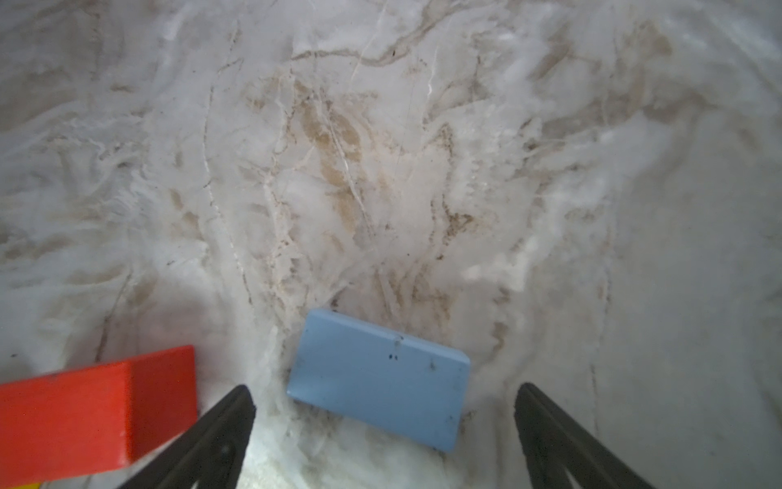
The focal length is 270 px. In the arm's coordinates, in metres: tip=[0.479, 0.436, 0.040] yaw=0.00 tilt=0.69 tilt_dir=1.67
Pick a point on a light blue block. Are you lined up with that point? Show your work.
Light blue block: at (384, 377)
Going straight down, the gripper lands at: (382, 397)
Error right in the image ≈ 0.001 m
Error up in the image ≈ 0.006 m
Image right, in the arm's axes = (cos(yaw), sin(yaw)) = (cos(0.00), sin(0.00)) = (1.000, 0.000)
Image up, in the arm's axes = (-sin(yaw), cos(yaw)) = (0.000, 1.000)
Move = error right × image right + error up × image up = 0.001 × (1.000, 0.000) + 0.006 × (0.000, 1.000) = (0.001, 0.006) m
Target = tip + move = (0.479, 0.436) + (0.001, 0.006) = (0.480, 0.442) m
Length of the move = √(0.001² + 0.006²) = 0.006 m
Lined up (within 0.02 m)? 0.006 < 0.02, so yes
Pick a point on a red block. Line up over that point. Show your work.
Red block: at (82, 421)
Going straight down, the gripper lands at: (382, 397)
Error right in the image ≈ -0.093 m
Error up in the image ≈ -0.004 m
Image right, in the arm's axes = (cos(yaw), sin(yaw)) = (cos(0.00), sin(0.00)) = (1.000, 0.000)
Image up, in the arm's axes = (-sin(yaw), cos(yaw)) = (0.000, 1.000)
Move = error right × image right + error up × image up = -0.093 × (1.000, 0.000) + (-0.004) × (0.000, 1.000) = (-0.093, -0.004) m
Target = tip + move = (0.479, 0.436) + (-0.093, -0.004) = (0.386, 0.432) m
Length of the move = √((-0.093)² + (-0.004)²) = 0.093 m
Lined up before the move (within 0.02 m)? 0.093 ≥ 0.02, so no
